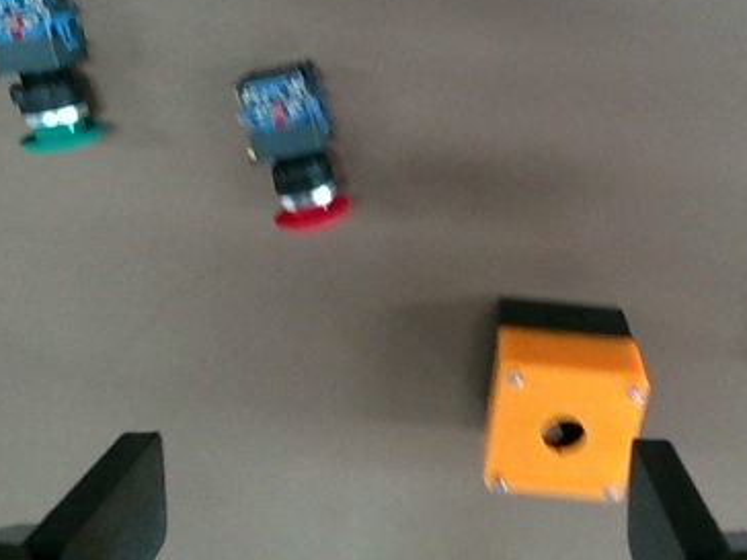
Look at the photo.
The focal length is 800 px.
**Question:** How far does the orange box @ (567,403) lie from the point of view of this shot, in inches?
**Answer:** Estimated at 15.3 in.

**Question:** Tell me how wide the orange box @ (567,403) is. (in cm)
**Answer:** Around 7.7 cm across.

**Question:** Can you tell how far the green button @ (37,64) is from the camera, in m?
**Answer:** Somewhere near 0.357 m.

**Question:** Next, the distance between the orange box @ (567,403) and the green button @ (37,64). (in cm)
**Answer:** Approximately 29.4 cm.

